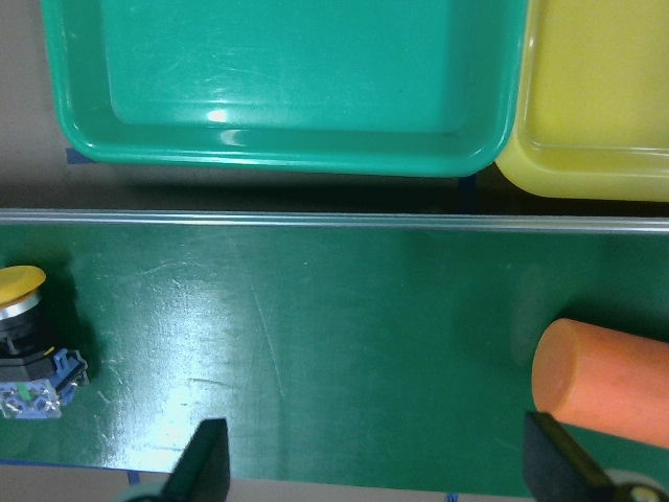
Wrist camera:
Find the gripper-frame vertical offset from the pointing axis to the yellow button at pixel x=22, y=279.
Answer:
up 3.4 cm
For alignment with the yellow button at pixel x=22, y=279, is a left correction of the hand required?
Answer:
yep
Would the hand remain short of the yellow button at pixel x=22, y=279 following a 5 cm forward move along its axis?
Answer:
yep
